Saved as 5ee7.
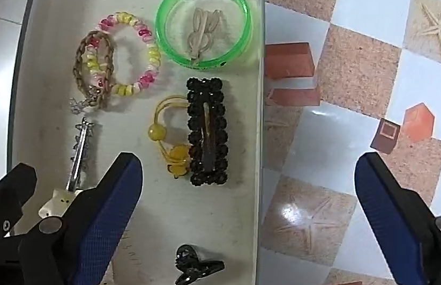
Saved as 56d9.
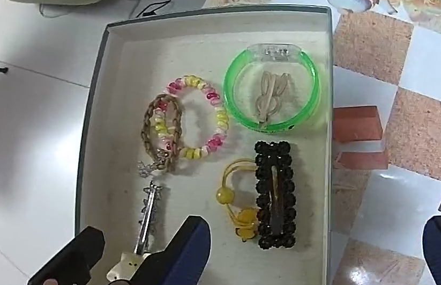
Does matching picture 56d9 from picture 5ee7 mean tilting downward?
no
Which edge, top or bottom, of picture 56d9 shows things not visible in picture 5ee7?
top
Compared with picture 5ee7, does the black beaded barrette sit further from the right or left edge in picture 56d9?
left
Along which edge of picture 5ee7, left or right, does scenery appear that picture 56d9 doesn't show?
right
